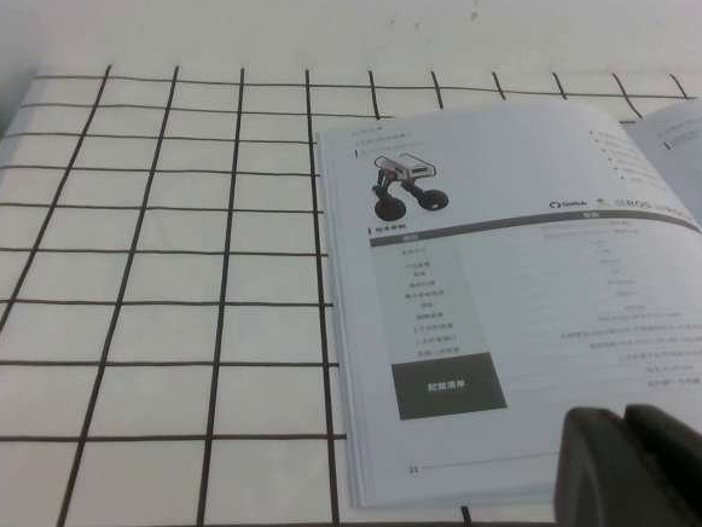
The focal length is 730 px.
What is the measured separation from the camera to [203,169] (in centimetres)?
44.2

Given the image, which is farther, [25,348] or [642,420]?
[25,348]

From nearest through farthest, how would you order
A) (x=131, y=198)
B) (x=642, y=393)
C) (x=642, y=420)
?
1. (x=642, y=420)
2. (x=642, y=393)
3. (x=131, y=198)

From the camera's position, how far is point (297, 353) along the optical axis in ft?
1.09

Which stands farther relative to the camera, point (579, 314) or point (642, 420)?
point (579, 314)

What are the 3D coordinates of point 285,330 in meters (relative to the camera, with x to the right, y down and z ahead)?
(-0.031, 0.032, 0.343)

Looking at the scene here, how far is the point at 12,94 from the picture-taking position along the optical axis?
536 mm

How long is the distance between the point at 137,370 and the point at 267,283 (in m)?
0.08

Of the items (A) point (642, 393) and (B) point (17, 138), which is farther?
(B) point (17, 138)

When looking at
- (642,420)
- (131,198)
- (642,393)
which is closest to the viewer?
(642,420)

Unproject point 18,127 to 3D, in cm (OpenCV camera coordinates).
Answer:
(-21.2, -8.7, 46.5)

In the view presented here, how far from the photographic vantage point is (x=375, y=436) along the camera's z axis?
11.75 inches

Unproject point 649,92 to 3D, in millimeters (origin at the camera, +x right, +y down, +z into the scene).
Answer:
(227, -130, 568)

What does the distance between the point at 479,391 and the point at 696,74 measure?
16.27 inches

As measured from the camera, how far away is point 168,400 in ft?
1.01

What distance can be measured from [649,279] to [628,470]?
11.33 inches

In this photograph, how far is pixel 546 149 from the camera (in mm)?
450

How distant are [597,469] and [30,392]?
0.890 feet

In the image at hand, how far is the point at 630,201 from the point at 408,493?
0.720 feet

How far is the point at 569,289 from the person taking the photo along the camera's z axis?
0.35 metres

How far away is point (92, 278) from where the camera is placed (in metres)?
0.36

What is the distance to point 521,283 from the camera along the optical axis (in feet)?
1.18

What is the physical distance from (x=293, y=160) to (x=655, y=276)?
8.68 inches
